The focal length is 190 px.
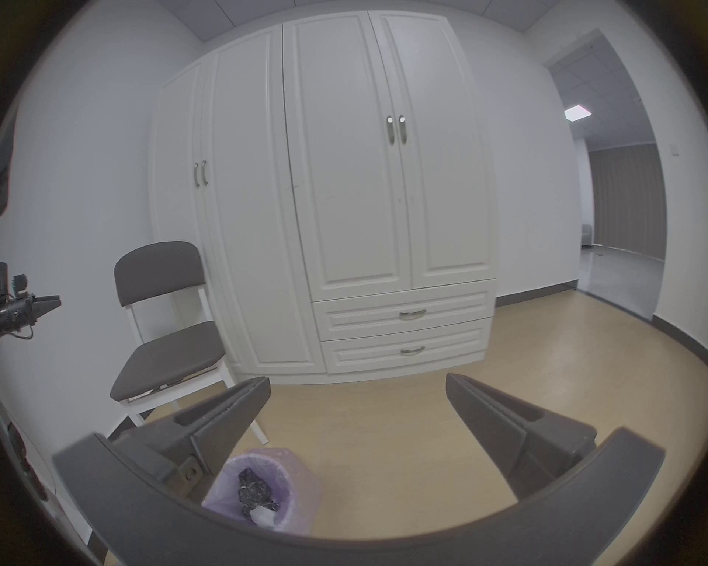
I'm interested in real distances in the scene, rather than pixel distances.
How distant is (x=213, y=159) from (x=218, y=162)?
0.033 metres

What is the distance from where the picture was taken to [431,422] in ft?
1.954

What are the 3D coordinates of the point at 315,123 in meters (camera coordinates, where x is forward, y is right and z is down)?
(0.562, -0.140, -0.579)

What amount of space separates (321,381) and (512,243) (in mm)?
1556

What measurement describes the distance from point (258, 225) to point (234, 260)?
183 mm

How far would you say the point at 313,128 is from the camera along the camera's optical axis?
22.35 inches

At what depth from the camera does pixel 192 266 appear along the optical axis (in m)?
0.645

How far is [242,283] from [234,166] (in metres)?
0.480

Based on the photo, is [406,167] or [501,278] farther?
[501,278]

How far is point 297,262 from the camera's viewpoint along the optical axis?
0.708m

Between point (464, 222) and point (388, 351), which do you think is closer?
point (464, 222)

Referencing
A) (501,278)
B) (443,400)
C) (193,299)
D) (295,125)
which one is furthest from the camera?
(501,278)

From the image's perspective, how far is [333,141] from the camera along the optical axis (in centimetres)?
58.3

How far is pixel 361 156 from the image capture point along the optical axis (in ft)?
1.966

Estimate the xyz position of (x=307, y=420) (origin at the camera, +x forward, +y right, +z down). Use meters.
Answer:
(0.681, -0.194, 0.571)

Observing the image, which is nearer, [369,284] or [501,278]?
[369,284]

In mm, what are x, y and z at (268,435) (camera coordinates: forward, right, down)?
(601, -343, 610)

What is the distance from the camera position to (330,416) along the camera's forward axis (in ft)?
2.264

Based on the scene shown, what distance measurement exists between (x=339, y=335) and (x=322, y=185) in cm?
59.0

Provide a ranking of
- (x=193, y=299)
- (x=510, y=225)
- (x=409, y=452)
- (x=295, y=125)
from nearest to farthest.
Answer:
1. (x=409, y=452)
2. (x=295, y=125)
3. (x=193, y=299)
4. (x=510, y=225)

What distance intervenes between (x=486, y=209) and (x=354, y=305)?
656 millimetres

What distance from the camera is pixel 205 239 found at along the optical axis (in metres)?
0.678

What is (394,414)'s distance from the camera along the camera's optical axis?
66.5 cm
